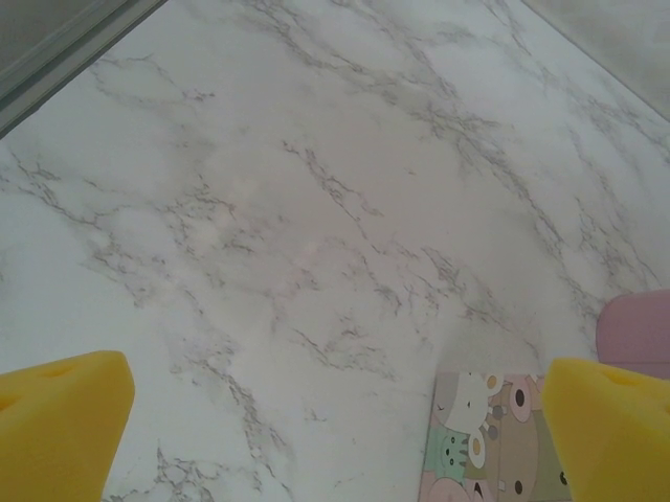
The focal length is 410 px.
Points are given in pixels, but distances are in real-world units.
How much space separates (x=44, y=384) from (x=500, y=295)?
1.085 feet

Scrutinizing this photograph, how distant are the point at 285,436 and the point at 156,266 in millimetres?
140

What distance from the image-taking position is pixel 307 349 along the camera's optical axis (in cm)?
28.3

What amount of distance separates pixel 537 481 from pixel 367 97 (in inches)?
11.84

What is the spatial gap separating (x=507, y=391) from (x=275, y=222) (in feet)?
0.614

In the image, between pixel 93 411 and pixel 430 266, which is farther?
pixel 430 266

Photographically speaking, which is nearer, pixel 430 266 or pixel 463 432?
pixel 463 432

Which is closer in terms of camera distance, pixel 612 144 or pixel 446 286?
pixel 446 286

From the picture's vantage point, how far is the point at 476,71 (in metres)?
0.402

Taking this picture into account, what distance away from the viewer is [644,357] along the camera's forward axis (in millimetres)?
318

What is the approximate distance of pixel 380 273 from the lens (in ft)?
1.033

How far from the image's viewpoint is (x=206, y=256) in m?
0.280

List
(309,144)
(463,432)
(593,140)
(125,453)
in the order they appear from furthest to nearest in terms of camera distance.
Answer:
(593,140) > (309,144) > (463,432) > (125,453)

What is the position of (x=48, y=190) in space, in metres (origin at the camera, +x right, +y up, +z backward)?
(-0.184, 0.039, -0.262)

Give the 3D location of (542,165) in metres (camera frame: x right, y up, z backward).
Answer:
(0.205, 0.082, -0.395)

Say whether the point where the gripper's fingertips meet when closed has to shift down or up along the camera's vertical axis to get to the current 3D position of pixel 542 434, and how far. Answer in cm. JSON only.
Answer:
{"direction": "down", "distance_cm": 6.2}

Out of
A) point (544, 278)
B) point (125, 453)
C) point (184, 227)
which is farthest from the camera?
point (544, 278)

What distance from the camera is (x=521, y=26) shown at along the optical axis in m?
0.441

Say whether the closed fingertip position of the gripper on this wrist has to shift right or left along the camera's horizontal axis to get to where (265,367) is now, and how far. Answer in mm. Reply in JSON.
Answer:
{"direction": "left", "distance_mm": 46}

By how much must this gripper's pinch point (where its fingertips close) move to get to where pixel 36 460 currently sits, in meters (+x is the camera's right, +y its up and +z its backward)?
(-0.051, -0.005, 0.028)

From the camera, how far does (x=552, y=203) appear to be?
1.266 feet

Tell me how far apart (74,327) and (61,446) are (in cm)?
20.4

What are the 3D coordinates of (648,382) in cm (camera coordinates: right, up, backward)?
(6.1, -2.5, -7.7)

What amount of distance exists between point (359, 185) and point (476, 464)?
0.691 feet

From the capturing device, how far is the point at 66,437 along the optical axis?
0.074m

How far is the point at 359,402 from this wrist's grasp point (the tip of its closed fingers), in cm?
20.5

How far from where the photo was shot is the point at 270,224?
0.300 metres
